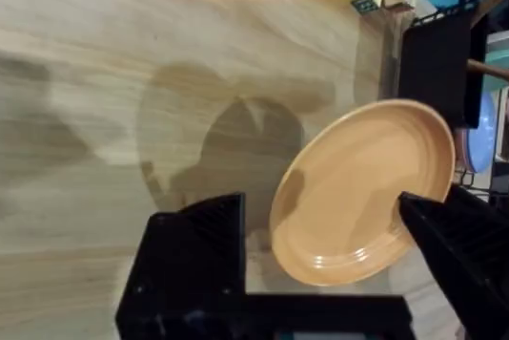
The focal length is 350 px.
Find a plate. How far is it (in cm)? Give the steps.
Location: (363, 192)
Edges: (297, 279), (423, 103)
Size in the image = sqrt((423 - 297)^2 + (279 - 103)^2) = 216 px
Physical size: about 17.0 cm
Depth = focal length * physical size / size in the image = 350 * 17.0 / 216 = 27.5 cm
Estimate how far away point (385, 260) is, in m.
0.323
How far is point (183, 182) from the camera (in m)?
0.330
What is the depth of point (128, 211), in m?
0.296
